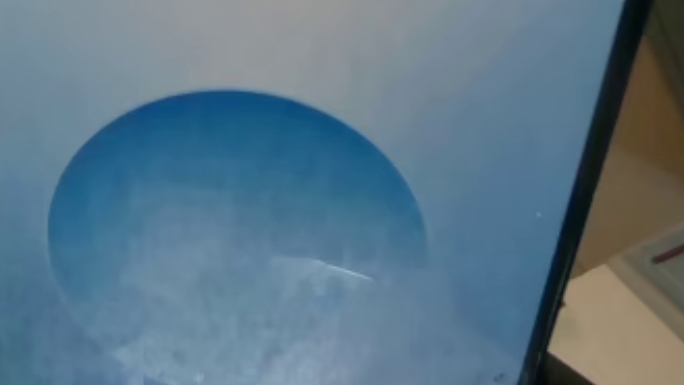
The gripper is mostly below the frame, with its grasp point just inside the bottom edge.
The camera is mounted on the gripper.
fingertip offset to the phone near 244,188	right: 0.0 inches; up: 1.4 inches; back: 0.2 inches
